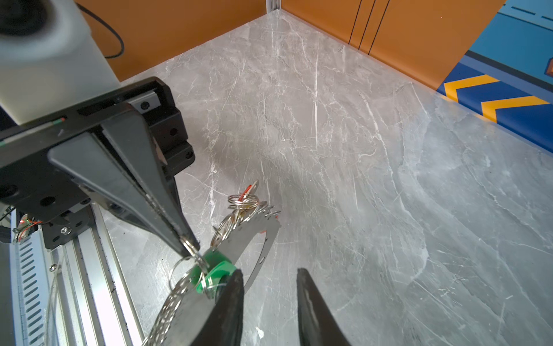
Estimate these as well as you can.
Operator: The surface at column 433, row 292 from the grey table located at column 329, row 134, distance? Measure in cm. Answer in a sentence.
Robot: The surface at column 433, row 292 and the grey table located at column 329, row 134 are 28.7 centimetres apart.
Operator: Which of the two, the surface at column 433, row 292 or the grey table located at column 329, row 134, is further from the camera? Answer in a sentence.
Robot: In this photo, of the surface at column 433, row 292 and the grey table located at column 329, row 134, the more distant one is the grey table located at column 329, row 134.
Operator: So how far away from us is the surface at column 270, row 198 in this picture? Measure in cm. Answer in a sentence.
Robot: From where the picture was taken, the surface at column 270, row 198 is about 34.6 centimetres away.
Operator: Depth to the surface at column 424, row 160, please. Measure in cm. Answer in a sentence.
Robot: The distance from the camera to the surface at column 424, row 160 is 37.3 centimetres.
